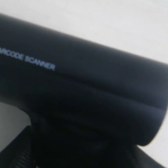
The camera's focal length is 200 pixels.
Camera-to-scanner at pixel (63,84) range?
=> 3.7 in
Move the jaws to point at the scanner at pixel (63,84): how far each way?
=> left by 0.1 in, up by 1.5 in
